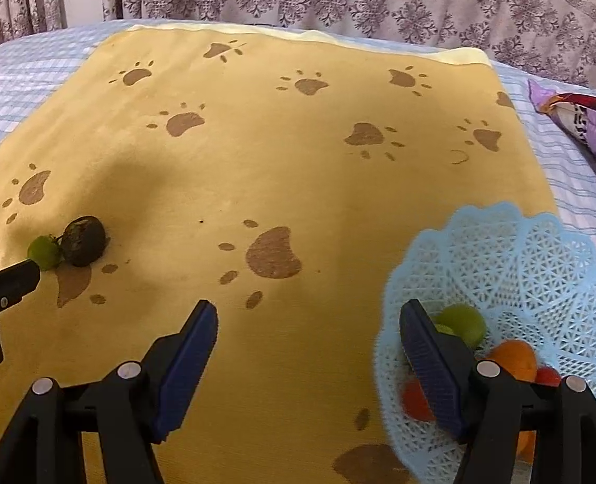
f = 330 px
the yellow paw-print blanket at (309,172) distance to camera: 27.9 cm.
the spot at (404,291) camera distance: 17.8 cm.
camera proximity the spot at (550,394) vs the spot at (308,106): The spot at (550,394).
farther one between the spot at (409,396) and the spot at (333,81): The spot at (333,81).
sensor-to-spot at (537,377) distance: 15.1 cm.
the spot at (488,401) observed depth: 6.2 cm.
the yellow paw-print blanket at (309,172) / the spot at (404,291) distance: 14.5 cm.
